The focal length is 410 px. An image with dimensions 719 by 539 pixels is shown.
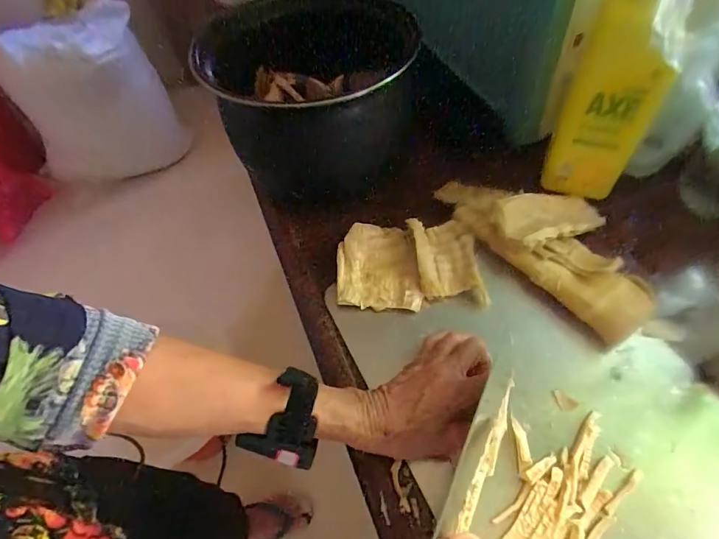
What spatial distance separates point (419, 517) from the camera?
0.33 meters

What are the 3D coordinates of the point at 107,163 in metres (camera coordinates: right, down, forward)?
(-0.904, -0.384, 1.536)

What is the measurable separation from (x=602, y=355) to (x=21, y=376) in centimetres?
45.8

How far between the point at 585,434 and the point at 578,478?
38 millimetres

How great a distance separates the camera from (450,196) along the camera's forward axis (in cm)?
52.1

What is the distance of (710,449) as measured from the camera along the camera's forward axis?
344 mm

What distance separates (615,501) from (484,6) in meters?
0.39

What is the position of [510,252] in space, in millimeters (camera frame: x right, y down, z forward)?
(165, -19, 444)

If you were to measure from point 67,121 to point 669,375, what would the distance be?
1.75m

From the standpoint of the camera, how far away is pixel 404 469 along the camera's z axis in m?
0.35

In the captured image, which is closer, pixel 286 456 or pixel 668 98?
pixel 286 456

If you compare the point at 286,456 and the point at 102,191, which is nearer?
the point at 286,456

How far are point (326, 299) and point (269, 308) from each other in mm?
1712

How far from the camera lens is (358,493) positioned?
1044mm

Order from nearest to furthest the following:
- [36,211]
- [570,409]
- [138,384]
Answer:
[138,384] → [570,409] → [36,211]

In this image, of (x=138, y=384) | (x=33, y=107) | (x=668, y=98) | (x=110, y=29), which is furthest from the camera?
(x=33, y=107)

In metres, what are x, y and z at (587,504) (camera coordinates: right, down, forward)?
(0.184, 0.189, 0.324)

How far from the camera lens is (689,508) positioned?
32.1 cm

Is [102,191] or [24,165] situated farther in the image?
[102,191]

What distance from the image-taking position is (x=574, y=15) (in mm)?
453

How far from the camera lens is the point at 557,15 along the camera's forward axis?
424mm

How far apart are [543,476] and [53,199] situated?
192.3cm

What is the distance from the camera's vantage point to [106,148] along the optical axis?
4.862 feet
